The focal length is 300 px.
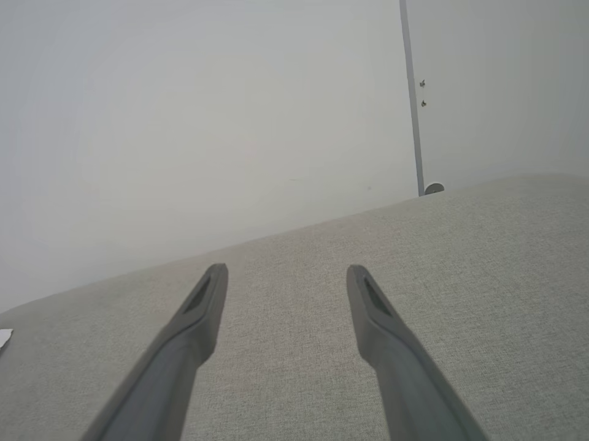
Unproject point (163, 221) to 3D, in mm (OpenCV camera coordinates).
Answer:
(-290, 3, 662)

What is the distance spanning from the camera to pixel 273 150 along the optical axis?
60.4 cm

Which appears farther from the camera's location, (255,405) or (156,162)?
(156,162)

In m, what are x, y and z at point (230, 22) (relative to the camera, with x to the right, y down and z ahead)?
(-0.105, -0.329, 0.495)

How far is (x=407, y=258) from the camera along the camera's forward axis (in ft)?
1.074

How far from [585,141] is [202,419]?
90.6 cm

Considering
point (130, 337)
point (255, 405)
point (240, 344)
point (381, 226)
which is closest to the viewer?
point (255, 405)

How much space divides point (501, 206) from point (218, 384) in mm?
375

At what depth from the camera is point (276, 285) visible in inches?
13.51

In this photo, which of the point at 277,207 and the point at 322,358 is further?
the point at 277,207

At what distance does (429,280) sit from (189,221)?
1.715 ft

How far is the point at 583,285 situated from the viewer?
0.246m

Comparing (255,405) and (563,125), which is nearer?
(255,405)

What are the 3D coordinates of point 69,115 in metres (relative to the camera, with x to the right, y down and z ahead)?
(-0.422, -0.197, 0.544)

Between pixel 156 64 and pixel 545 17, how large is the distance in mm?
714

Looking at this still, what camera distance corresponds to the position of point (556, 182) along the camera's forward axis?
0.403 meters

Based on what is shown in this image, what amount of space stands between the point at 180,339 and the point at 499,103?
0.770 m

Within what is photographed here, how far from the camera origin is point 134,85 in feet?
1.738

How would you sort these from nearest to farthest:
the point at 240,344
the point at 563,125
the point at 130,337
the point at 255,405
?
the point at 255,405 < the point at 240,344 < the point at 130,337 < the point at 563,125

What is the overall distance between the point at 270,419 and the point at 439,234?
0.262 metres

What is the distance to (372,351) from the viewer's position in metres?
0.083

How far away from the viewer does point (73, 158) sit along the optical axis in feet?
1.921

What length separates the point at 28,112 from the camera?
534 millimetres
